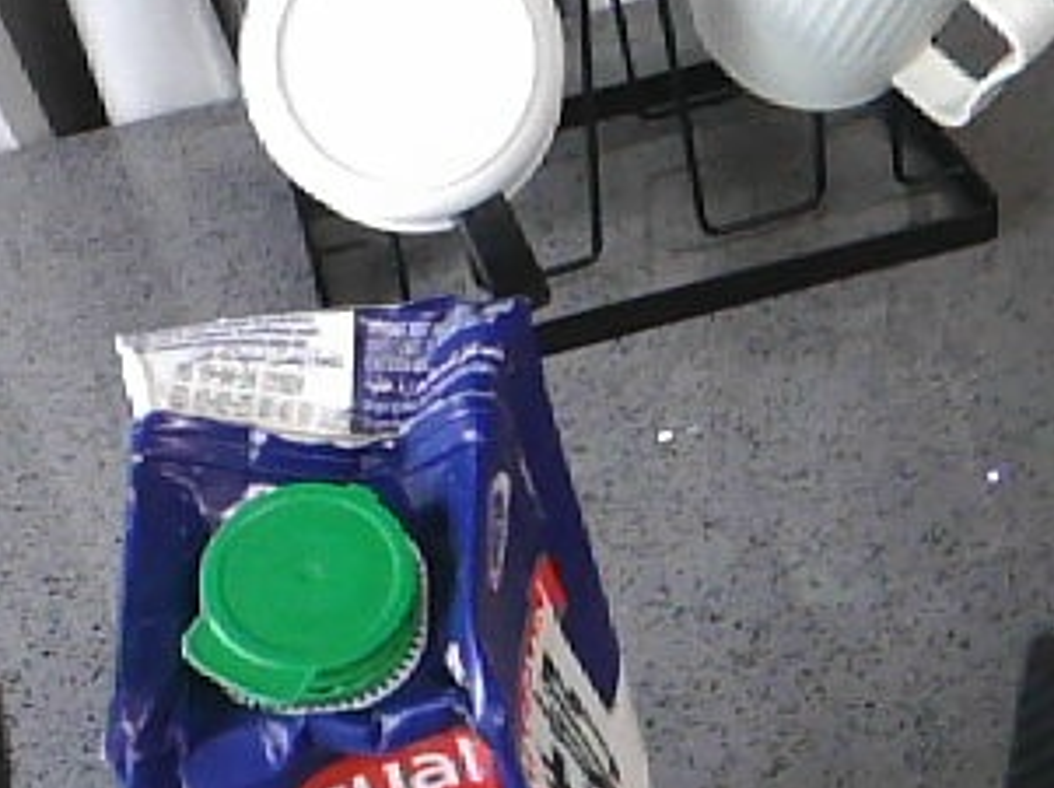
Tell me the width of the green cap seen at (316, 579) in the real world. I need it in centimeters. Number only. 3.1
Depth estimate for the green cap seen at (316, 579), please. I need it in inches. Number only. 9.6
